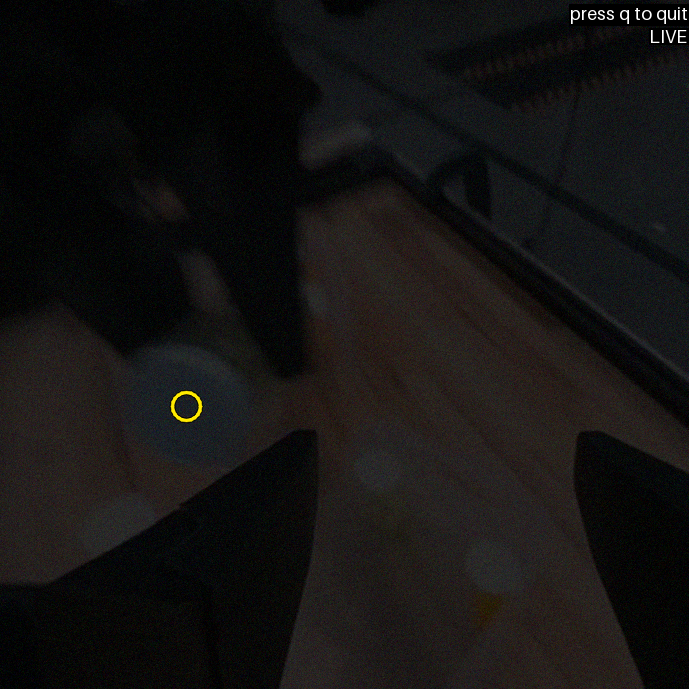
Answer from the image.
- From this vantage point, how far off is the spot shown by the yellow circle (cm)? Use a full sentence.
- The distance between the camera and the spot shown by the yellow circle comes out to 14.9 centimeters.
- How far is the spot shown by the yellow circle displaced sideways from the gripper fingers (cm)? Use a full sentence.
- For the fingers to line up with the spot shown by the yellow circle, the hand should shift 6.0 centimeters left.
